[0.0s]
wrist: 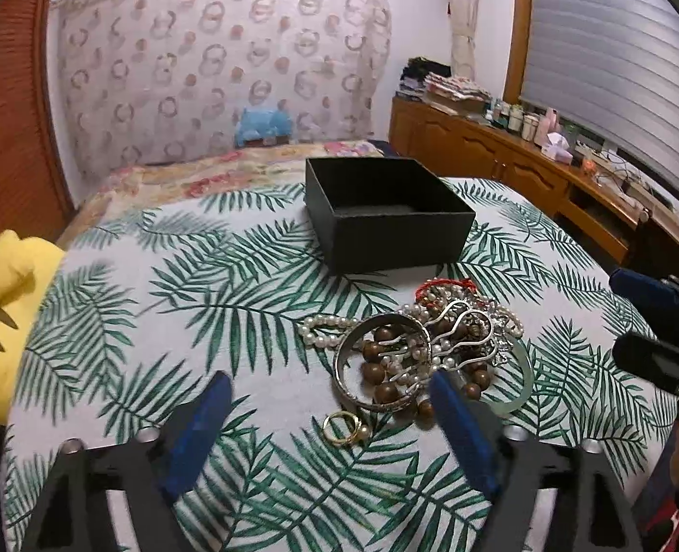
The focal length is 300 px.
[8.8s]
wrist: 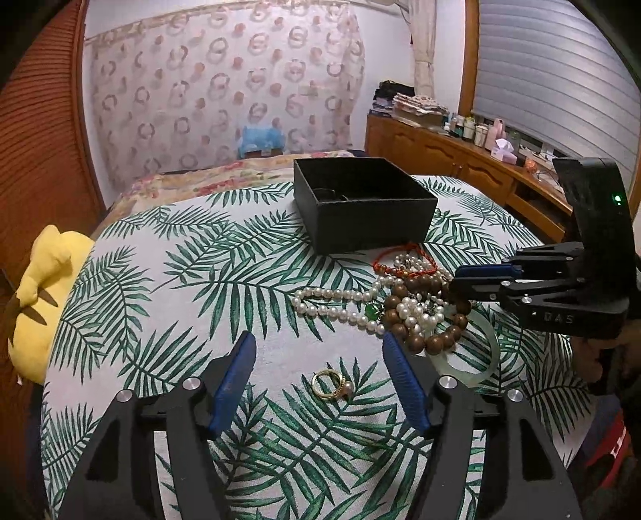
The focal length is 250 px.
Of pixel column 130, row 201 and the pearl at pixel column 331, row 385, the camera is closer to the pearl at pixel column 331, row 385.
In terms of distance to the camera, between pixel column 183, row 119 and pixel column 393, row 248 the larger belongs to pixel column 183, row 119.
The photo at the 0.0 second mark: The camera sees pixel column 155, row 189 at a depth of 1023 millimeters.
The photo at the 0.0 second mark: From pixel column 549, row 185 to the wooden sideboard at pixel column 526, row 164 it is 164 millimeters.
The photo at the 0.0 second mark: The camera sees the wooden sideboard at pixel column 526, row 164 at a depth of 1149 millimeters.
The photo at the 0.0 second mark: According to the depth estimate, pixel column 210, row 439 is 80 millimeters from the camera.
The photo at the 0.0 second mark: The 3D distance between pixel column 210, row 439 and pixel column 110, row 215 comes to 1083 millimeters.
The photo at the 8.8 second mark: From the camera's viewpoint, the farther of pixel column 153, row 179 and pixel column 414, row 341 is pixel column 153, row 179.
